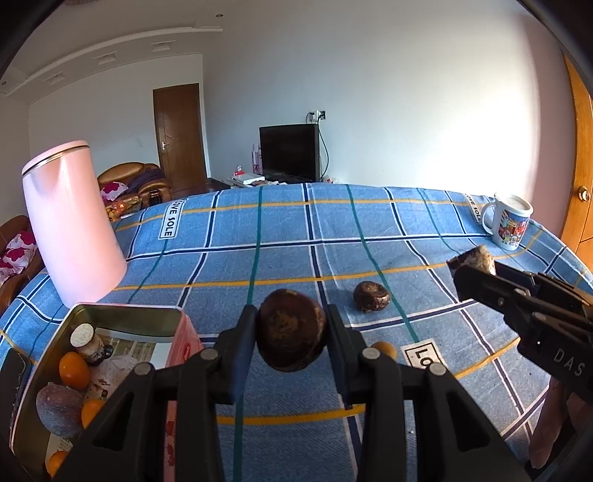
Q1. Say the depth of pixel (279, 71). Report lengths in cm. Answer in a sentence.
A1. Pixel (279, 71) sits about 163 cm away.

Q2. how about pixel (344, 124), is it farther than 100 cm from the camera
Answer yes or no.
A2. Yes

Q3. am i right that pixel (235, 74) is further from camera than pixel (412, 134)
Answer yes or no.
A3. Yes

